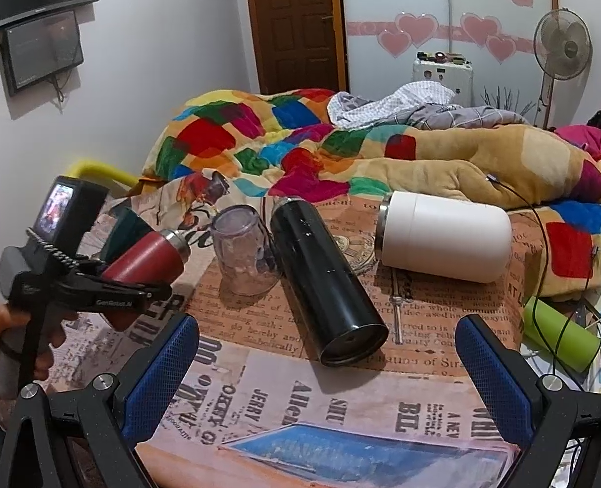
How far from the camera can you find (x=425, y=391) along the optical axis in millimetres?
230

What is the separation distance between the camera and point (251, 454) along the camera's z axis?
21.3cm

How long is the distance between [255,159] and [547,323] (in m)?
0.791

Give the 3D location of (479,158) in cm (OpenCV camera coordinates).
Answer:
(38.6, -18.5, 56.4)

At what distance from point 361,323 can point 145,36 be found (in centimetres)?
196.8

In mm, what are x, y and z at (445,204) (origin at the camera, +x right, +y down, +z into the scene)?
(145, -39, 281)

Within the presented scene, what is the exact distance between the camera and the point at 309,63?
243.4 cm

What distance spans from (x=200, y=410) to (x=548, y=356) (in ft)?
1.607

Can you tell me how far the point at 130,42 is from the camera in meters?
1.252

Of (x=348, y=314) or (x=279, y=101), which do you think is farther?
(x=279, y=101)

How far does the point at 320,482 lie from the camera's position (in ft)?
0.616

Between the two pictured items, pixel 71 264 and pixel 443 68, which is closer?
pixel 71 264

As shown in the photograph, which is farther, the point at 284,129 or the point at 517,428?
the point at 284,129

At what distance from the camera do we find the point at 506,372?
74mm

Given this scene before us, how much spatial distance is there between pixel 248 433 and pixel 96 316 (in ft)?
0.923

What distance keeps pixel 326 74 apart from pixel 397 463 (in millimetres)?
2841

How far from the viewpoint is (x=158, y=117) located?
5.395ft

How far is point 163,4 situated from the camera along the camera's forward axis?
1.369 m

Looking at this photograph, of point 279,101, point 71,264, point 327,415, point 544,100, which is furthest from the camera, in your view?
point 544,100

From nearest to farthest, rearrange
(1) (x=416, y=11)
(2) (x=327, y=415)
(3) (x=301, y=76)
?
1. (2) (x=327, y=415)
2. (1) (x=416, y=11)
3. (3) (x=301, y=76)

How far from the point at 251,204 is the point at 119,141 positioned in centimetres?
124.3

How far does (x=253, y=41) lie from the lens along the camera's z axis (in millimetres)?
2409

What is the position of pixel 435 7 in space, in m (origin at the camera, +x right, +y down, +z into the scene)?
(0.837, -1.520, 1.386)
